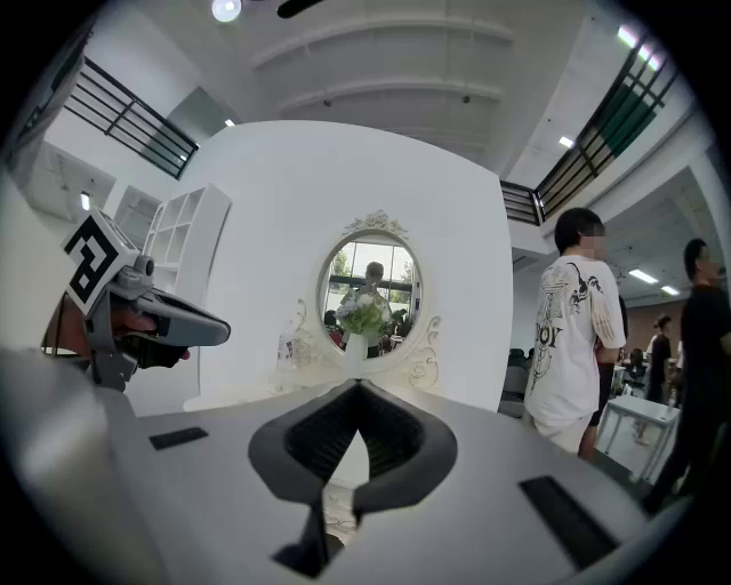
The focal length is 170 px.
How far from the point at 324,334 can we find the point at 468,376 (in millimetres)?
659

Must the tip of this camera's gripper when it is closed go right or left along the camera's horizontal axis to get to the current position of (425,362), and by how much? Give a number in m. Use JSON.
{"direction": "right", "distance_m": 0.264}

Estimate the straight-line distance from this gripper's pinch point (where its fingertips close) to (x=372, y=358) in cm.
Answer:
65.1

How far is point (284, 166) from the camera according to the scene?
40.15 inches

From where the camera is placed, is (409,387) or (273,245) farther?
(273,245)

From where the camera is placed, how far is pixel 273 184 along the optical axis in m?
1.01

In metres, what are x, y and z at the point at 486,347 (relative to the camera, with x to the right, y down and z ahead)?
(0.550, 0.237, 0.654)

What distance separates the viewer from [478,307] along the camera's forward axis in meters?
0.69

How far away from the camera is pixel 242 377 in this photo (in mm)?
842

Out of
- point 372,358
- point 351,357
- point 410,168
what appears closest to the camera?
point 351,357

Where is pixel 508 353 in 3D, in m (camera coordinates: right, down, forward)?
(0.682, 0.274, 0.638)

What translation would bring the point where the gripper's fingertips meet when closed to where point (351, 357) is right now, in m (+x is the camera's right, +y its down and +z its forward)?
(-0.034, 0.178, 0.510)

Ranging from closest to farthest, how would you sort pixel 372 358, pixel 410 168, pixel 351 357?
pixel 351 357, pixel 372 358, pixel 410 168

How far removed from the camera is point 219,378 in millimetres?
875

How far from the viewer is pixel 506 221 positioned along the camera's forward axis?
0.74 meters

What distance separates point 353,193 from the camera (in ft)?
2.78

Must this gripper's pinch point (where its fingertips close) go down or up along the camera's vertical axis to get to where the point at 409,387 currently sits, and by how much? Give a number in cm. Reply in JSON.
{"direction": "down", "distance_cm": 33.0}

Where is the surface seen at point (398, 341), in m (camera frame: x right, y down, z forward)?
(0.154, 0.201, 0.724)

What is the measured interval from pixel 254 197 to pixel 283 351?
44.57 inches

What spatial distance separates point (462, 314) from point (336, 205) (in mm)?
824

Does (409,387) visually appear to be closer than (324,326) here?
Yes

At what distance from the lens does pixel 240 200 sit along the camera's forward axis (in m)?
1.08

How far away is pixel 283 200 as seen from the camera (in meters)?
0.95

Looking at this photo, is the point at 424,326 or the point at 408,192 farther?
the point at 408,192

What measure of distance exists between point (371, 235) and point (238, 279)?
0.86 m

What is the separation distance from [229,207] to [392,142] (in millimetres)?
1320

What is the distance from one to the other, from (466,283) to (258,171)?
1.65 m
